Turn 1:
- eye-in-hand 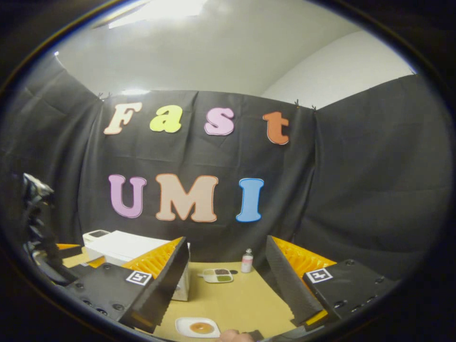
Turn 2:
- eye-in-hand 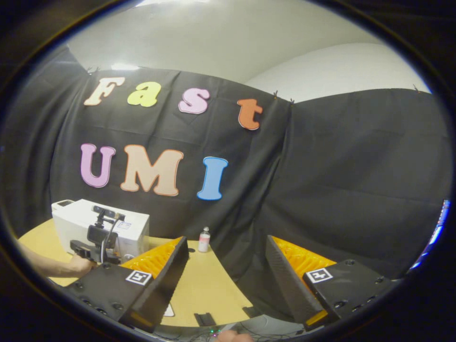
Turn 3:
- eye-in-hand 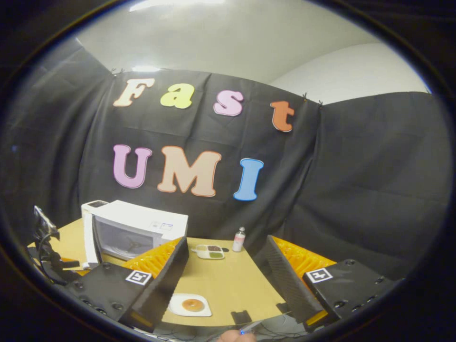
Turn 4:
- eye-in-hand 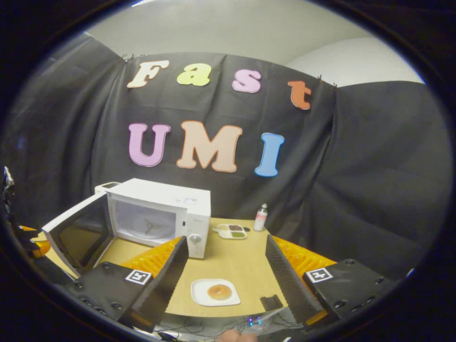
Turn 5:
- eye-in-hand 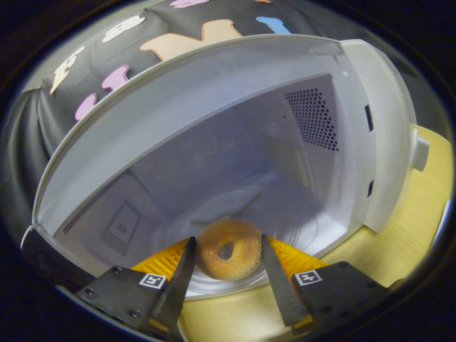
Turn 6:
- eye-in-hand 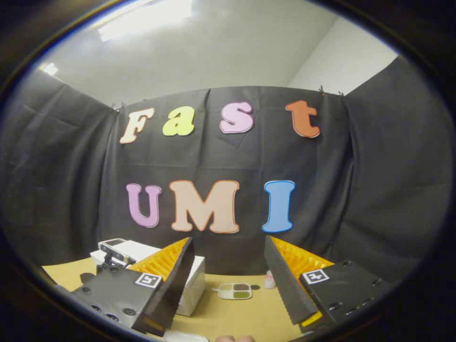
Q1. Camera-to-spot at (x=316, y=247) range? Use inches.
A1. Relative to the camera, the spot at (x=316, y=247) sits at a depth of 27.0 inches.

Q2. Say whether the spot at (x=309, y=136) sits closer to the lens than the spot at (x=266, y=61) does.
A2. yes

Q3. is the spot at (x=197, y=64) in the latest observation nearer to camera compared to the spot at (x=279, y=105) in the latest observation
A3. no

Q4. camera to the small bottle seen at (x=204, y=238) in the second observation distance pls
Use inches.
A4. From where the picture was taken, the small bottle seen at (x=204, y=238) in the second observation is about 32.2 inches away.

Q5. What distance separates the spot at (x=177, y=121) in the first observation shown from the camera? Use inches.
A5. The range from the camera to the spot at (x=177, y=121) in the first observation shown is 35.2 inches.

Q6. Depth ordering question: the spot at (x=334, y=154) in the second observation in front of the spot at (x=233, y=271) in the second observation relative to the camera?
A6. yes

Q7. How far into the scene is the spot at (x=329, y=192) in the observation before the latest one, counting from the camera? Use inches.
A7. The distance from the camera to the spot at (x=329, y=192) in the observation before the latest one comes out to 5.3 inches.

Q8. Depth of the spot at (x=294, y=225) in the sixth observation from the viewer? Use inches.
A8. The scene depth at the spot at (x=294, y=225) in the sixth observation is 28.1 inches.

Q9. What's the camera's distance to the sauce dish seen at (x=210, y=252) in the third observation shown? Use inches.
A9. Judging by eye, the sauce dish seen at (x=210, y=252) in the third observation shown is 29.4 inches from the camera.

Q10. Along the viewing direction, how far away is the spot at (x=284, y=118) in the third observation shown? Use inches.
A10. In camera coordinates, the spot at (x=284, y=118) in the third observation shown has a depth of 38.9 inches.

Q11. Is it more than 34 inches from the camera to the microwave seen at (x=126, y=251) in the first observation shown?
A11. no

